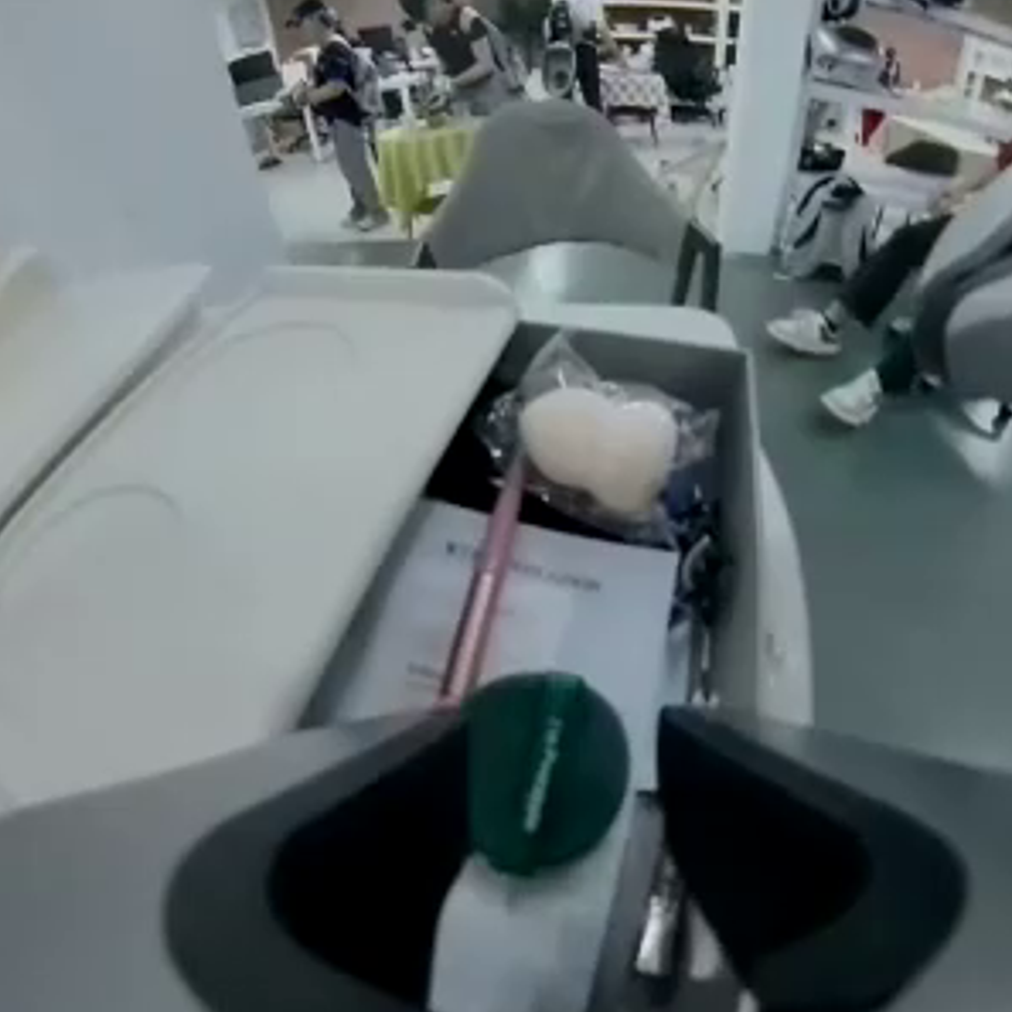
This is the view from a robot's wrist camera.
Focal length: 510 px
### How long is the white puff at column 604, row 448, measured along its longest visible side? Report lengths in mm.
53 millimetres

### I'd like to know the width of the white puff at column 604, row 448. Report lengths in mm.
34 millimetres

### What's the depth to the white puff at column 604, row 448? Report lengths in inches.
6.9 inches

